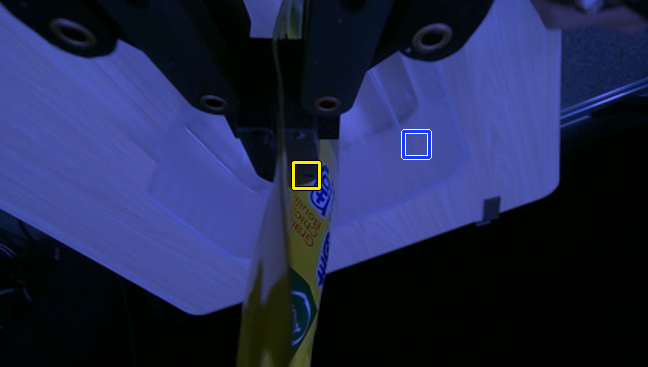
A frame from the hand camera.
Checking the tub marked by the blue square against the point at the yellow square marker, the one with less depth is the point at the yellow square marker.
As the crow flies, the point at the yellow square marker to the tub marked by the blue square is 23.3 centimeters.
